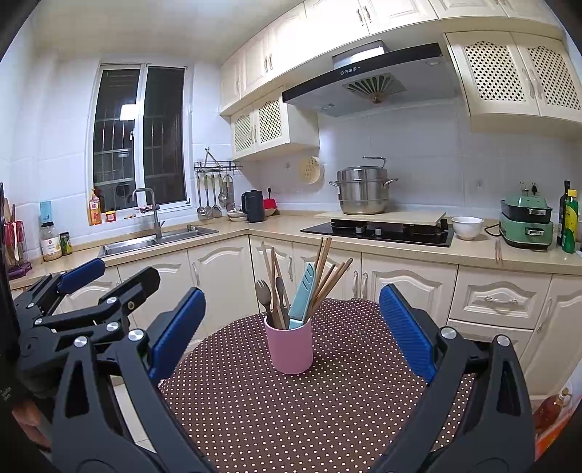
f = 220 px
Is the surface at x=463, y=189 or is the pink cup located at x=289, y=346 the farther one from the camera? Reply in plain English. It's the surface at x=463, y=189.
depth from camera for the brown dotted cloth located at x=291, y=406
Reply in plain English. Roughly 26.9cm.
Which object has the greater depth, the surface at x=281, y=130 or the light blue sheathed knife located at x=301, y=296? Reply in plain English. I think the surface at x=281, y=130.
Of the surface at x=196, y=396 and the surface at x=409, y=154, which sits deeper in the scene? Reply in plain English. The surface at x=409, y=154 is further.
